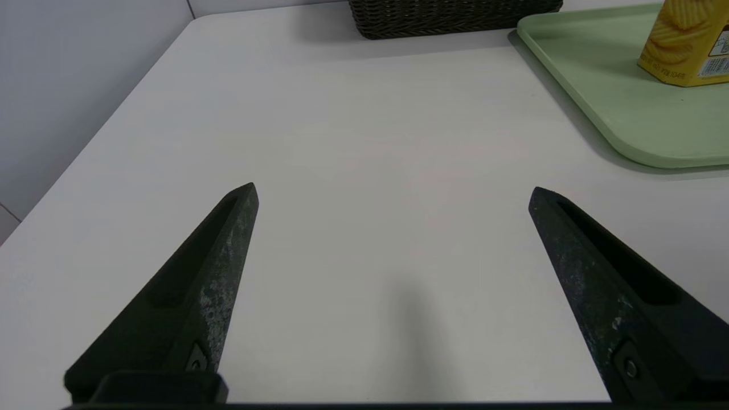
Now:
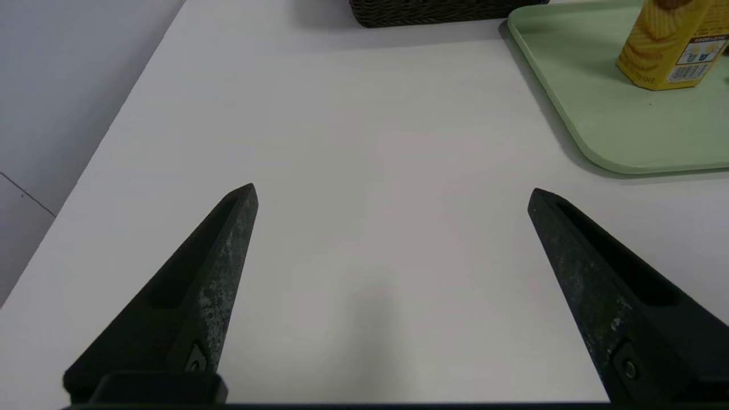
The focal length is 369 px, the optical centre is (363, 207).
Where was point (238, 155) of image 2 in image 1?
[231, 158]
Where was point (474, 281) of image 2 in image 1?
[502, 287]
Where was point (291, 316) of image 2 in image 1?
[280, 330]
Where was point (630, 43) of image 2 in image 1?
[652, 39]
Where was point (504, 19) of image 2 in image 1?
[513, 29]
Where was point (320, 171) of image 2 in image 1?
[320, 171]
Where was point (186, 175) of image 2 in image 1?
[172, 178]
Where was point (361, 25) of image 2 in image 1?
[364, 37]
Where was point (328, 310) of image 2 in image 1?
[326, 322]
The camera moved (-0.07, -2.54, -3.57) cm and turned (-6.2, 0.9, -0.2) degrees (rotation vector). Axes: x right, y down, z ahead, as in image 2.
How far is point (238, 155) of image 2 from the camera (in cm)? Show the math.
In image 1: (231, 158)
Lens distortion: small
Without the rotation = (231, 158) rotated by (6.2, -0.9, 0.2) degrees = (222, 116)
Shift in y = 116 - 155 = -39 px
Pixels from centre = 116 - 207 = -91 px
Depth = (focal length * move down - pixels from centre * move ahead) / shift = (369 * (-2.54) - (-91) * (-3.57)) / (-39) = (-937.26 - 324.87) / (-39) = -1262.13 / (-39) = 32.4 cm
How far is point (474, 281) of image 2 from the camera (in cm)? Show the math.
In image 1: (502, 287)
Lens distortion: small
Without the rotation = (502, 287) rotated by (6.2, -0.9, 0.2) degrees = (493, 246)
Shift in y = 246 - 281 = -35 px
Pixels from centre = 246 - 207 = 39 px
Depth = (focal length * move down - pixels from centre * move ahead) / shift = (369 * (-2.54) - 39 * (-3.57)) / (-35) = (-937.26 - (-139.23)) / (-35) = -798.03 / (-35) = 22.8 cm
